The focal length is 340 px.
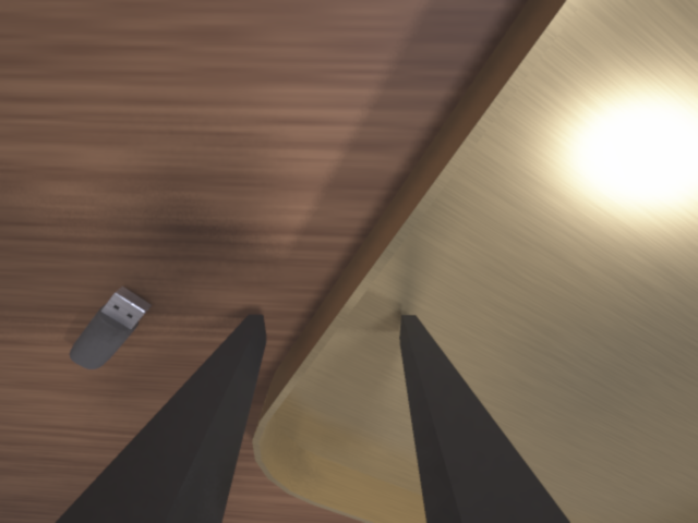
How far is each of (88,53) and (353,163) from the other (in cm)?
7.5

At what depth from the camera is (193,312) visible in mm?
131

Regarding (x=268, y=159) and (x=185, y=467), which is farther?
(x=268, y=159)

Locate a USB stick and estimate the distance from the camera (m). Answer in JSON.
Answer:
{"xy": [108, 329], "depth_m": 0.123}

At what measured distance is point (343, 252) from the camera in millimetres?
114

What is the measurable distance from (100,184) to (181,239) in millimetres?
28

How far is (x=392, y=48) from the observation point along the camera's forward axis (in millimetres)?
84

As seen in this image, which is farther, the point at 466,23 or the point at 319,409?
the point at 319,409

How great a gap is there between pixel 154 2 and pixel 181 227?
0.198ft

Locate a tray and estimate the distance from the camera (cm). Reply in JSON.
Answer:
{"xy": [527, 281], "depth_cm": 11.2}

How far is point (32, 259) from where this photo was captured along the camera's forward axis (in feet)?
0.402

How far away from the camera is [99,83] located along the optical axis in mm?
92

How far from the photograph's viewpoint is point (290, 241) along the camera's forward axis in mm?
113

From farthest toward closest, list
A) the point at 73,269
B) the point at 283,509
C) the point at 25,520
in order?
the point at 25,520 > the point at 283,509 > the point at 73,269

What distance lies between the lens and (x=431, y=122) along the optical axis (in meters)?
0.092

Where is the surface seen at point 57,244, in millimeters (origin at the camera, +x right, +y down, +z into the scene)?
(-102, -6, 119)

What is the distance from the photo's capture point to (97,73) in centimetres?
9.1

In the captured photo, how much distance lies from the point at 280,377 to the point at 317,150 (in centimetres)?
8.4

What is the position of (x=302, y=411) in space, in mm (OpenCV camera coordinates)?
(-21, 68, 153)
